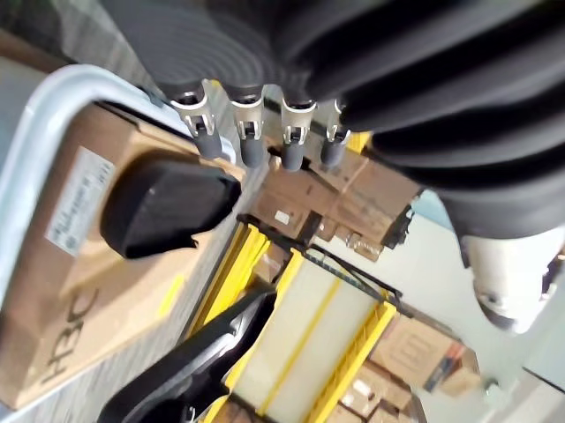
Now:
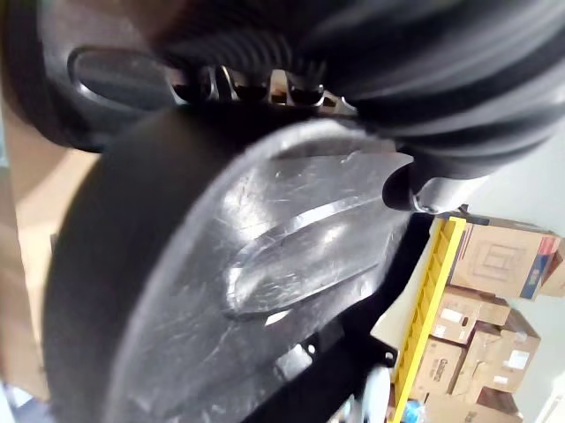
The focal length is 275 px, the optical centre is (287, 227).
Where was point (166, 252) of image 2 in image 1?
moved
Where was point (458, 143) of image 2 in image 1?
on the gripper
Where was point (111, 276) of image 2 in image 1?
on the gripper
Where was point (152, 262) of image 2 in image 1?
on the gripper
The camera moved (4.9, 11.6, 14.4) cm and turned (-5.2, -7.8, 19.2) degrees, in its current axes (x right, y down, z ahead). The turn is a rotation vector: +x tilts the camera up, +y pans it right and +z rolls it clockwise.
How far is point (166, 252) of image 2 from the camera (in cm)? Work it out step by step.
In image 1: it moved, so can't triangulate
Estimated depth ≈ 6.4 cm
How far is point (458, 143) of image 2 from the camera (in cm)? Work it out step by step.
In image 1: it moves with the camera, so can't triangulate
Estimated depth ≈ 7.0 cm
